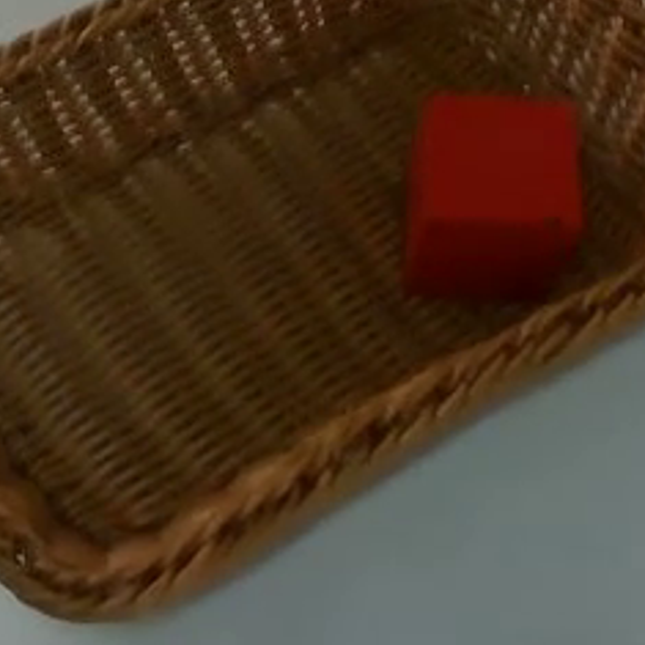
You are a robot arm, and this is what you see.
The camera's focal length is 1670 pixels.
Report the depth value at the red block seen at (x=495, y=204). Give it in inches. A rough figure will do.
about 21 in
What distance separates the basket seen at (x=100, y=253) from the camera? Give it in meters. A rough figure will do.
about 0.57 m
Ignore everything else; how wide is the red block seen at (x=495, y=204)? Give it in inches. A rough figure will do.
about 2 in
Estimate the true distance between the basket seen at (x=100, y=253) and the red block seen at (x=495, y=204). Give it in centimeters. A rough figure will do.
about 14 cm
